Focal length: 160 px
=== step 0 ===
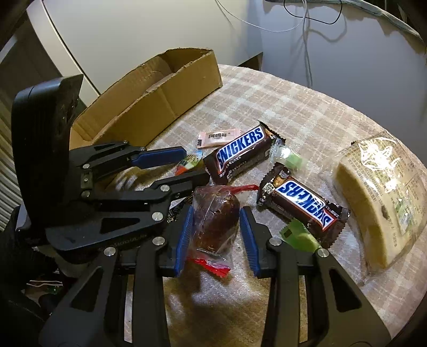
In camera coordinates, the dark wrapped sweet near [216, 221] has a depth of 10.4 cm.
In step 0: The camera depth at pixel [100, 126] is 26.9 cm.
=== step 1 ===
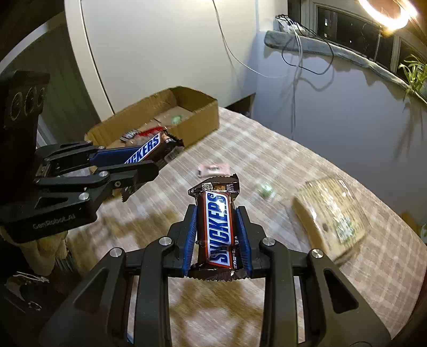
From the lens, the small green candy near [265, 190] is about 22.7 cm away.
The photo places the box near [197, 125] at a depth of 28.4 cm.
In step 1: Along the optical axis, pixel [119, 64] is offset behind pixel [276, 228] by 9.8 cm.
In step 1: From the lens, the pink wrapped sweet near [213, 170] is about 25.7 cm away.
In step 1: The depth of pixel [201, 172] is 25.8 cm.
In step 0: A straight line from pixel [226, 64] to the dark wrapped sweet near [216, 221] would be 55.6 cm long.
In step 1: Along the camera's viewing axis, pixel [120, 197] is 23.6 cm out.
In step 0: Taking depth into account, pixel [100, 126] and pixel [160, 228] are 29.4 cm apart.
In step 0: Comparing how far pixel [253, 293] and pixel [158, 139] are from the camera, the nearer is pixel [253, 293].
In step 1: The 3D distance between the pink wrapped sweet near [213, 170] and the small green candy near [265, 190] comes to 8.5 cm.
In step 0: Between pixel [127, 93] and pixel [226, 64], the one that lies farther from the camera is pixel [226, 64].
